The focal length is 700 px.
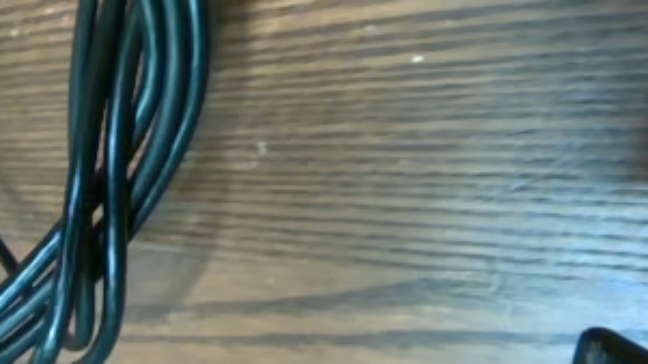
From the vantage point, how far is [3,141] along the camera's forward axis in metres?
0.20

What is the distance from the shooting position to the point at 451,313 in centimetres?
15.2

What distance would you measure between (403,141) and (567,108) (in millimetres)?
30

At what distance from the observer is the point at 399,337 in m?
0.16

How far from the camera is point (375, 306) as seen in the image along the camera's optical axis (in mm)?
160

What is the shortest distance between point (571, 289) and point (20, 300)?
0.399 feet

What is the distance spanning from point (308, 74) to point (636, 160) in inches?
2.35

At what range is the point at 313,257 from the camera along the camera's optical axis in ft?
0.53

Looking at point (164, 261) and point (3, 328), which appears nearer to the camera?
point (3, 328)

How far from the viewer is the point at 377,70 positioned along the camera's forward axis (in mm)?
134

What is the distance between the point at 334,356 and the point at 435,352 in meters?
0.03

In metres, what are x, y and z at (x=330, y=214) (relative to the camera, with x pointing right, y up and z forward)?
(0.001, -0.007, 0.155)

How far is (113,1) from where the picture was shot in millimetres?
139

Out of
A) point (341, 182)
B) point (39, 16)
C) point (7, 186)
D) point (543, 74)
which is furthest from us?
point (7, 186)

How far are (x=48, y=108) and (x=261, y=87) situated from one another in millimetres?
72

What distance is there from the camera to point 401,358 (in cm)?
16.4

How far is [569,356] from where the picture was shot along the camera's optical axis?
143mm

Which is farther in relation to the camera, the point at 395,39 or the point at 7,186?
the point at 7,186

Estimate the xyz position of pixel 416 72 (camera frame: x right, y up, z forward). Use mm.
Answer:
(17, 20, 130)

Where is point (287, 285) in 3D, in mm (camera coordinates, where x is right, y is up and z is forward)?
(-9, -24, 171)

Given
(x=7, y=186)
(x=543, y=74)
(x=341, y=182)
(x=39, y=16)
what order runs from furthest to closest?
1. (x=7, y=186)
2. (x=39, y=16)
3. (x=341, y=182)
4. (x=543, y=74)

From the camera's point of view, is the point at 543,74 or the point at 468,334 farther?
the point at 468,334
